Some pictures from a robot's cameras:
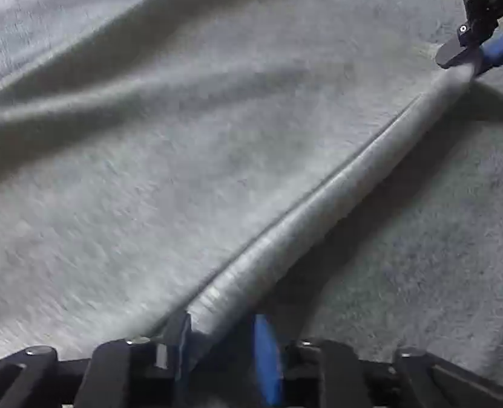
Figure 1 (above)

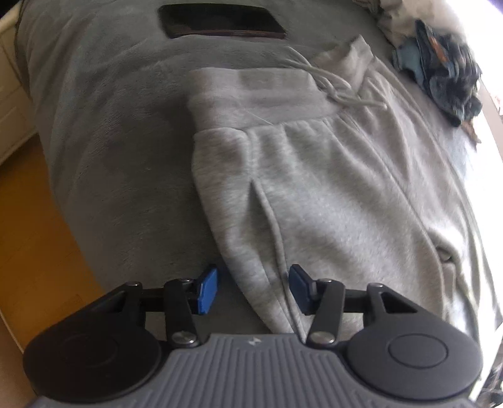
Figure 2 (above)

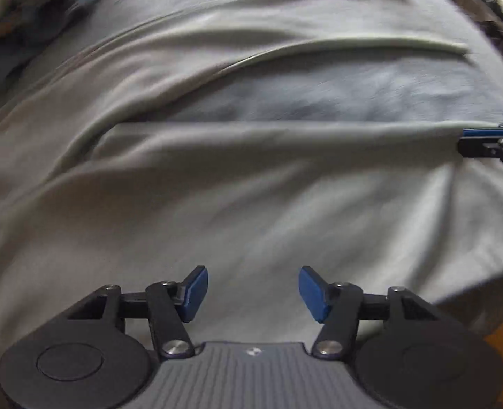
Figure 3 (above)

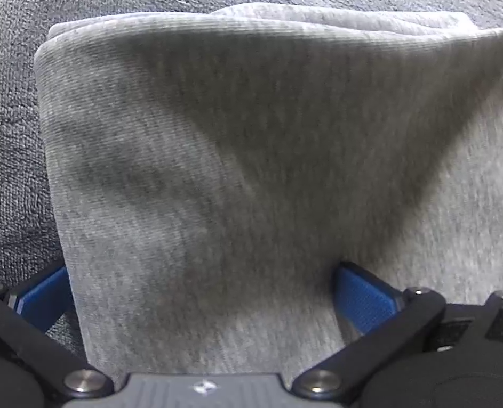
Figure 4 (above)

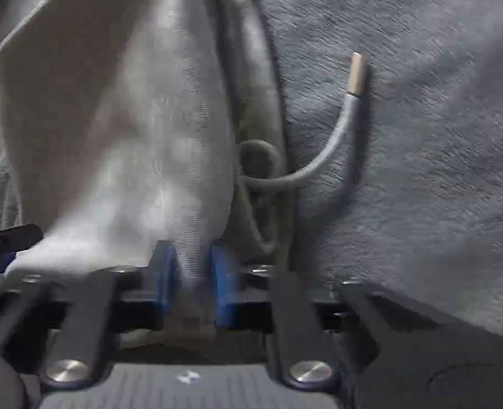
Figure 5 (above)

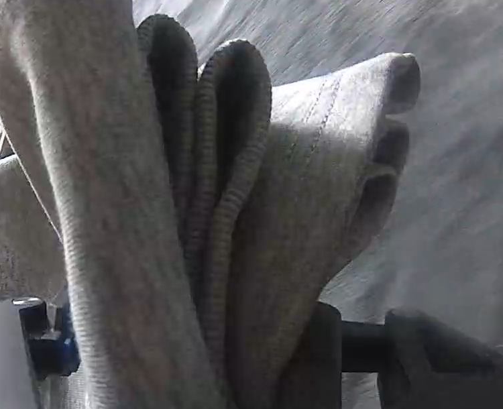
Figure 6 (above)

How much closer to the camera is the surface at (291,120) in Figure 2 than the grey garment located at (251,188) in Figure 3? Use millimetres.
40 millimetres.
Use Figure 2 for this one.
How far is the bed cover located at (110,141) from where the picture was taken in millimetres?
Approximately 165 millimetres.
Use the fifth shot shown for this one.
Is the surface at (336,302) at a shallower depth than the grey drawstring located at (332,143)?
Yes.
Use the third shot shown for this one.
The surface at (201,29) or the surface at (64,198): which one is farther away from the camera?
The surface at (201,29).
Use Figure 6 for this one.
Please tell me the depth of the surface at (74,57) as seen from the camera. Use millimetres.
Approximately 83 millimetres.
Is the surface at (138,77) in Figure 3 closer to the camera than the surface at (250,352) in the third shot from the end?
No.
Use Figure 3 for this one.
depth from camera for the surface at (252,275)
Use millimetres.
Approximately 198 millimetres.
